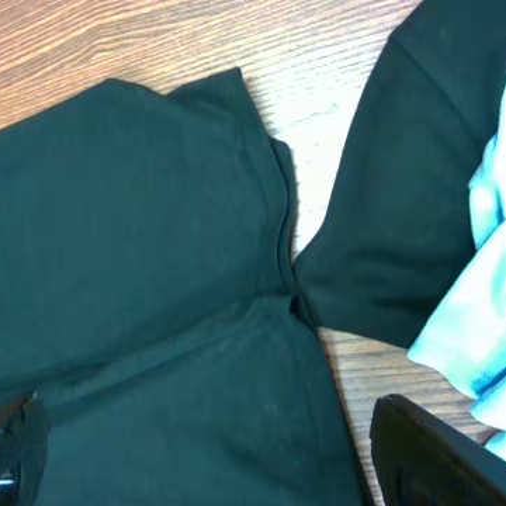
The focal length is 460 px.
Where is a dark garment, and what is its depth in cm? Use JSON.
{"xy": [388, 253], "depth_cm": 26.1}
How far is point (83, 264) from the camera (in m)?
0.325
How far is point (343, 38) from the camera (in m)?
0.272
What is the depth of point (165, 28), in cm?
30.7
